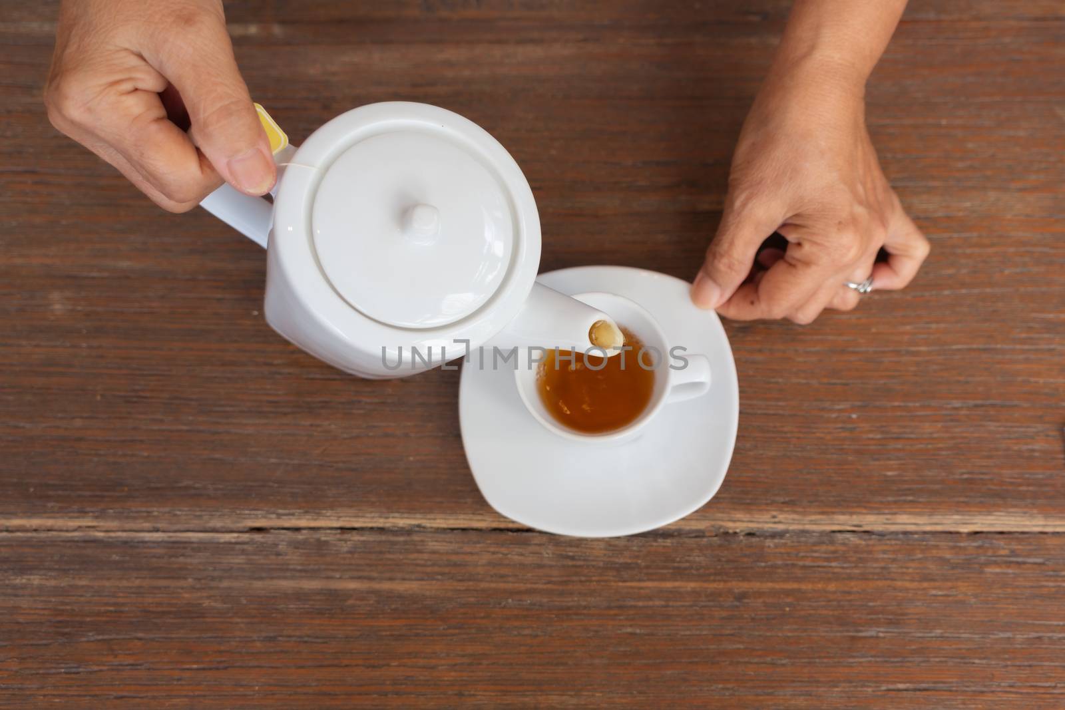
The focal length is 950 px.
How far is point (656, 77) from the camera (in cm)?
55.2
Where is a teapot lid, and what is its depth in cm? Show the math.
Location: (417, 219)
Edge pixels: (353, 307), (484, 132)
Size in the image = √((484 − 353)² + (307 − 132)²) = 219 px
Real size ≈ 8.7 cm
Distance from the camera = focal length × real size ÷ size in the image = 950 × 8.7 ÷ 219 = 37.7 cm
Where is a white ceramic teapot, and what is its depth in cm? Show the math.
Location: (404, 246)
Edge pixels: (218, 188), (612, 323)
Size in the image = √((612 − 218)² + (323 − 188)²) = 416 px
Real size ≈ 16.6 cm
Distance from the camera = focal length × real size ÷ size in the image = 950 × 16.6 ÷ 416 = 37.9 cm
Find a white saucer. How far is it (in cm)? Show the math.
Location: (604, 468)
Edge pixels: (487, 500), (732, 358)
Size in the image = √((732 − 487)² + (500 − 358)²) = 283 px
Real size ≈ 14.5 cm
Distance from the camera = focal length × real size ÷ size in the image = 950 × 14.5 ÷ 283 = 48.7 cm
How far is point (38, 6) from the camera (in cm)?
54.9
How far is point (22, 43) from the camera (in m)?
0.546
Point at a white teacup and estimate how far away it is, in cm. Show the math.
Location: (668, 370)
Edge pixels: (523, 398), (704, 356)
Size in the image = √((704 − 523)² + (398 − 356)²) = 186 px
Real size ≈ 9.1 cm
Distance from the camera = focal length × real size ÷ size in the image = 950 × 9.1 ÷ 186 = 46.5 cm
